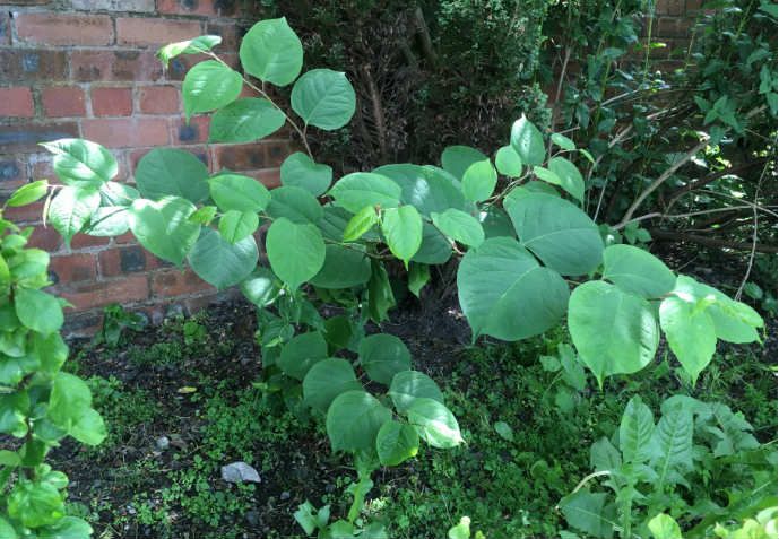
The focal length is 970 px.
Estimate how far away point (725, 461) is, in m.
1.924
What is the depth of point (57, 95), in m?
2.214
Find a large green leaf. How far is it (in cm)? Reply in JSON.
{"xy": [509, 290], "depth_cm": 135.4}
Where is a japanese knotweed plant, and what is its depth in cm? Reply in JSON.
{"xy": [379, 233], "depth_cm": 148.6}
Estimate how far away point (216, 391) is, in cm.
212.9
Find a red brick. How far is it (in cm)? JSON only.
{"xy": [65, 28], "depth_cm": 219.0}
